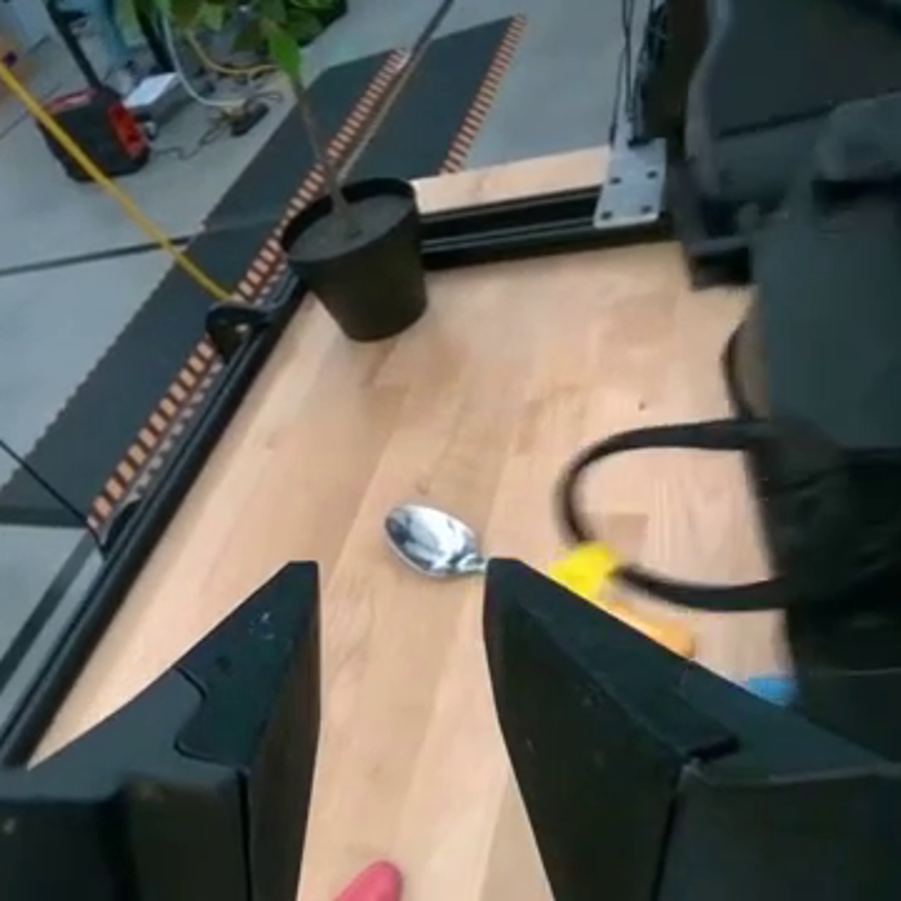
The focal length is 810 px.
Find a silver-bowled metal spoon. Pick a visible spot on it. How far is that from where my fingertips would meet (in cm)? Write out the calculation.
Where the fingertips would meet: at (409, 600), depth ≈ 11.0 cm
Silver-bowled metal spoon: at (431, 536), depth ≈ 49.1 cm
Forward = object depth − fingertip depth = 49.1 − 11.0 = 38.1 cm
Right of the fingertips ≈ 4.9 cm
Down from the fingertips ≈ 2.8 cm
Straight-line distance = √(forward² + right² + down²) = √(38.1² + 4.9² + 2.8²) = 38.5 cm
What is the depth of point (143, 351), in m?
2.72
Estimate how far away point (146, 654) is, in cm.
54.5
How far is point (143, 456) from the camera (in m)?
2.26
